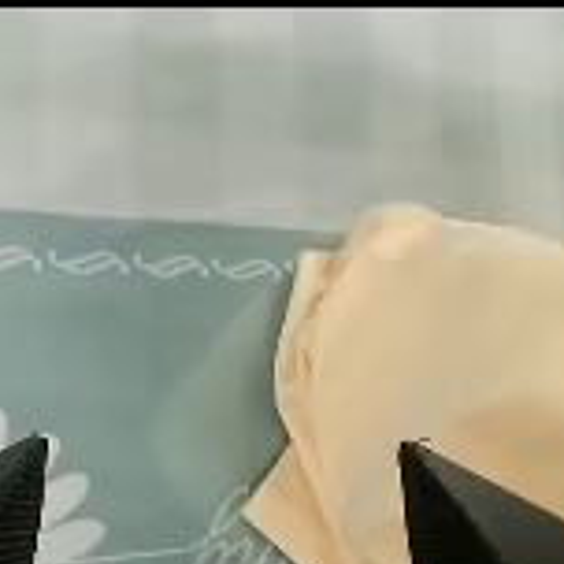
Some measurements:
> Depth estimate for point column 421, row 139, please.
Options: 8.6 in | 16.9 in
16.9 in
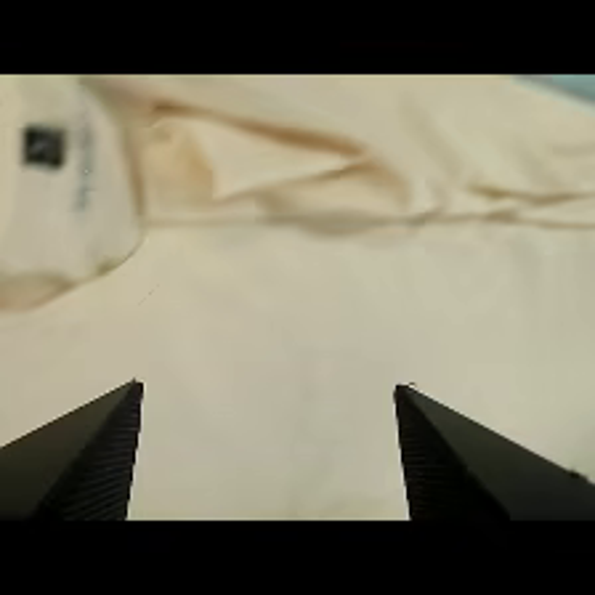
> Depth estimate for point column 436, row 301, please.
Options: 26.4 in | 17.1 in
17.1 in
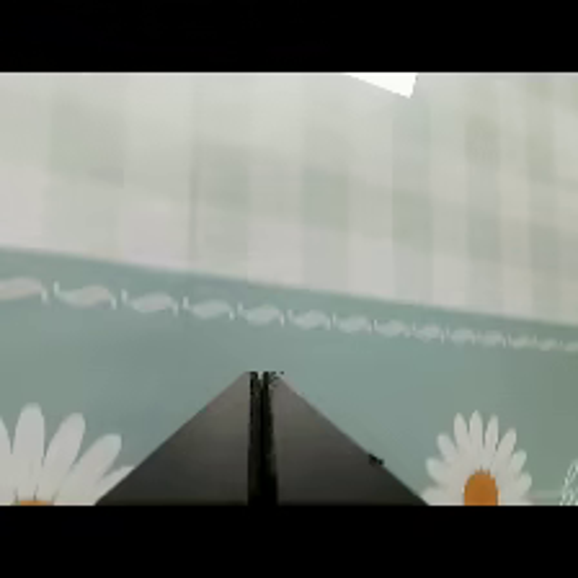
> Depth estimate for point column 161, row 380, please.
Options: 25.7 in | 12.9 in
12.9 in
